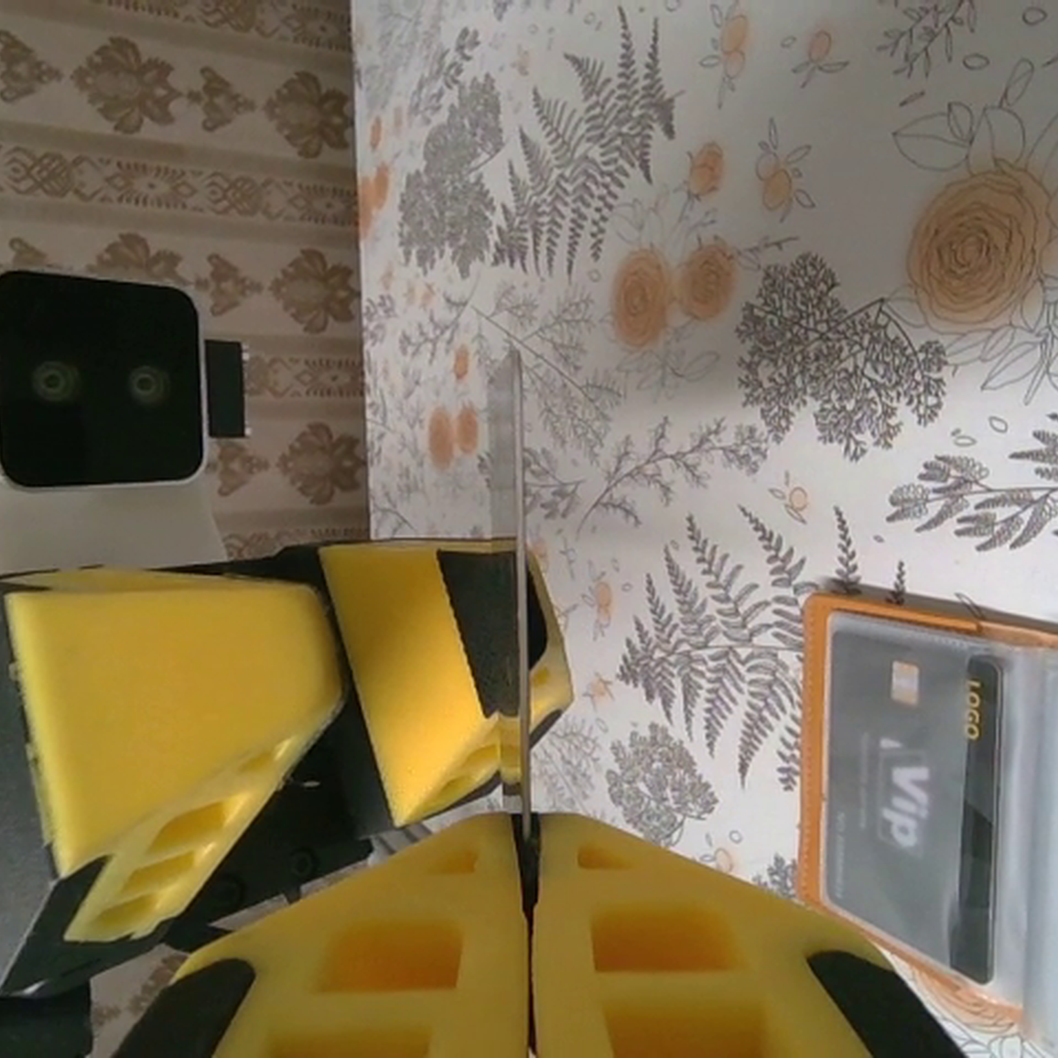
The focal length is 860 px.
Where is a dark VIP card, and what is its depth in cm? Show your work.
Pixel: (915, 695)
Opposite edges: (905, 941), (917, 633)
Apparent span = sqrt((917 - 905)^2 + (941 - 633)^2) = 308 px
Real span: about 8.9 cm
Depth = focal length * real span / apparent span = 860 * 8.9 / 308 = 24.9 cm
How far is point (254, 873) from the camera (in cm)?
16.3
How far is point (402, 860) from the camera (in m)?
0.079
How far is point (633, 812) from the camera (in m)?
0.378
